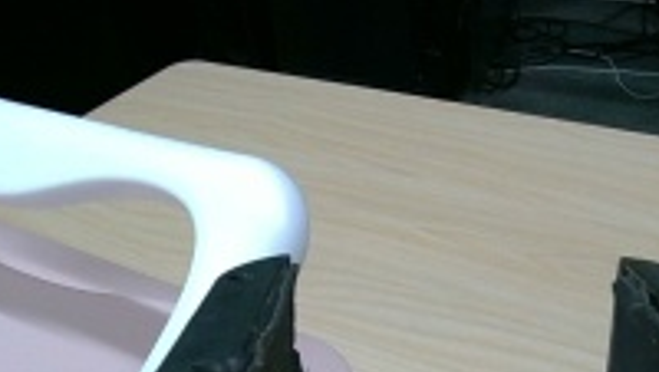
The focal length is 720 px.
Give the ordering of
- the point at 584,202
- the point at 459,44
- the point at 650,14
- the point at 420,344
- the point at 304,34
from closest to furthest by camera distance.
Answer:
the point at 420,344, the point at 584,202, the point at 304,34, the point at 459,44, the point at 650,14

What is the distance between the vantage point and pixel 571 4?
2.281 meters

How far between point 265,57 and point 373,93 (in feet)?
3.953

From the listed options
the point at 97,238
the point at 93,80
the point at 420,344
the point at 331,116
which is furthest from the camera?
the point at 93,80

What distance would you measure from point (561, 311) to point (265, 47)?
4.909ft

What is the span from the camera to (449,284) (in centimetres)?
41.7

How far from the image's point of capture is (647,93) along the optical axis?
1849 mm

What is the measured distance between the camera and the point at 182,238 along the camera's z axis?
498mm

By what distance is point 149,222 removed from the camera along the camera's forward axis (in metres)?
0.523

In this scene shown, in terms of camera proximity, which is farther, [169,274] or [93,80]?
[93,80]

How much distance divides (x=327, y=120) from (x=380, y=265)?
0.202 metres

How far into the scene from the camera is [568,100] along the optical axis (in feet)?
6.176

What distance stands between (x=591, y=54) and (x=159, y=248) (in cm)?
187.4

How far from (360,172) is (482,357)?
0.205 meters

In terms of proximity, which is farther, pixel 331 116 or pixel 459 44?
pixel 459 44

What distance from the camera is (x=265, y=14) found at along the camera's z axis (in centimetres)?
175.4

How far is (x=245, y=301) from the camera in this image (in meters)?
0.089

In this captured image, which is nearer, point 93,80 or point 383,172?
point 383,172

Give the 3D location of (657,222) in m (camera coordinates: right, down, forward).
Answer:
(0.208, 0.022, 0.437)

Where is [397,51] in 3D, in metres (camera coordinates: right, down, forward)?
(0.168, -0.323, 1.774)

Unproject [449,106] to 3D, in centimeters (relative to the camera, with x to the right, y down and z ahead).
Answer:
(10.2, -6.5, 60.6)

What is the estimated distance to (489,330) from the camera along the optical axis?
380mm

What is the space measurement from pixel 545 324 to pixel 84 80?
4.495 feet
